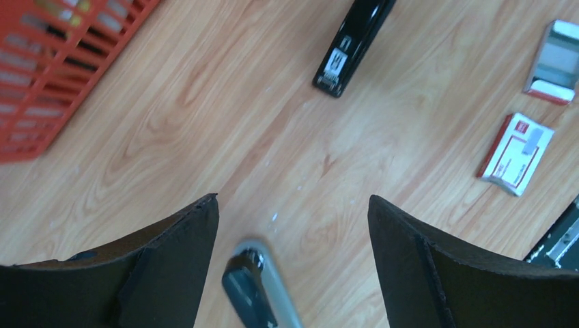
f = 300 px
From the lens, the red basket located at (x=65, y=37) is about 24.1 centimeters away.
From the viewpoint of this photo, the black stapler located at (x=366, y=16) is 24.6 centimeters away.
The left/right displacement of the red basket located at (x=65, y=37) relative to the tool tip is 18.9 centimeters left.
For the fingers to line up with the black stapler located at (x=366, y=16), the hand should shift 6.1 centimeters right.
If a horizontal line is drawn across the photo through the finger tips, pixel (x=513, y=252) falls below it.
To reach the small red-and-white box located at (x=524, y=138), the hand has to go right.
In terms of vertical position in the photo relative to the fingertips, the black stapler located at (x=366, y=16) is further up.
